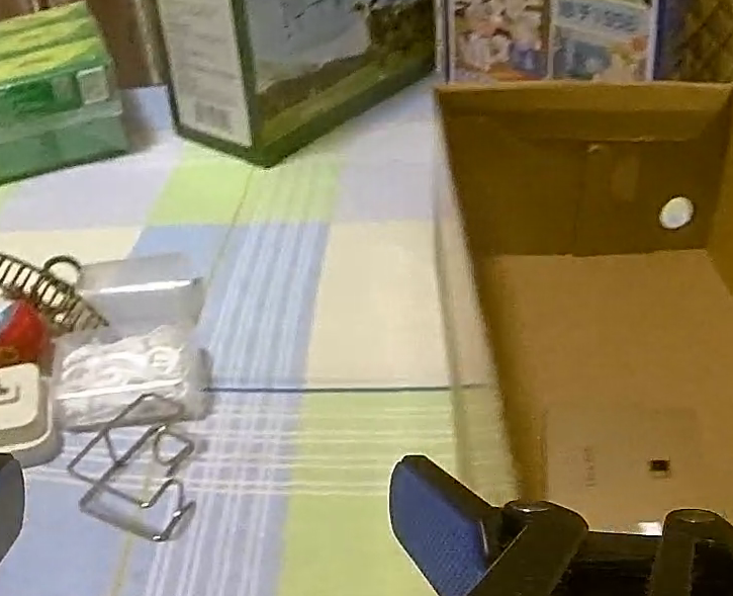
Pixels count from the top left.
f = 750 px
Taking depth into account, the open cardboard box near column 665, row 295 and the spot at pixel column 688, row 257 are 5.1 centimetres apart.
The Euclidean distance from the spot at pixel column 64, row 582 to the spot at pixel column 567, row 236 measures 37.6 centimetres.
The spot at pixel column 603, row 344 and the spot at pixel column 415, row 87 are 39.6 centimetres apart.
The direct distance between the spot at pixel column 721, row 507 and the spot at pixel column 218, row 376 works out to 28.8 centimetres.
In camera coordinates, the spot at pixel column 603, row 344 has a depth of 44.5 centimetres.
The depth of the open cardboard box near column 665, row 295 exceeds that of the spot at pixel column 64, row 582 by 15.8 centimetres.
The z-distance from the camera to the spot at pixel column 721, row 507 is 33.6 centimetres.
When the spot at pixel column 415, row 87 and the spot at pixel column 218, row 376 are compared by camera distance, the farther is the spot at pixel column 415, row 87.
